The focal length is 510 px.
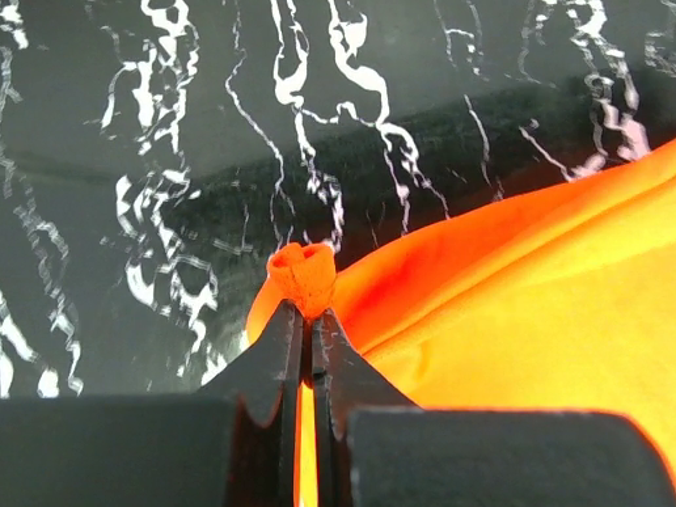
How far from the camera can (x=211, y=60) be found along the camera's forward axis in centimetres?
30.1

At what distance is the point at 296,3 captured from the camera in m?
0.299

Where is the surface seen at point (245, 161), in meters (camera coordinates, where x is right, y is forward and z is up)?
(-0.056, 0.305, 0.055)

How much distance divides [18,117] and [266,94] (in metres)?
0.152

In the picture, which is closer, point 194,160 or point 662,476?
point 662,476

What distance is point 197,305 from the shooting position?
0.310 metres

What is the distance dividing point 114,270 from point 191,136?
0.310 ft

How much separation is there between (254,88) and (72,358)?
20.1 cm

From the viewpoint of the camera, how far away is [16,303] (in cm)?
30.7

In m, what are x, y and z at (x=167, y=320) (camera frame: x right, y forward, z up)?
(-0.105, 0.310, -0.041)

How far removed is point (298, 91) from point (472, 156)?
0.111 metres

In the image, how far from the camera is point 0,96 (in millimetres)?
299

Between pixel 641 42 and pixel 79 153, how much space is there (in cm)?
34.2

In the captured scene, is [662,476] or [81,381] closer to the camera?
[662,476]

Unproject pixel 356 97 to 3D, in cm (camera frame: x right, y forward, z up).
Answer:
(1.1, 30.4, 9.3)

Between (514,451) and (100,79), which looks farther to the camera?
(100,79)

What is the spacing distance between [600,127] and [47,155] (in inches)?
13.12

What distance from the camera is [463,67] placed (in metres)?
0.304

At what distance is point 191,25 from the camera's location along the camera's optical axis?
299 millimetres

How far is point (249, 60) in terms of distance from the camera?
0.301 m

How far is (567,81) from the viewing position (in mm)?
305
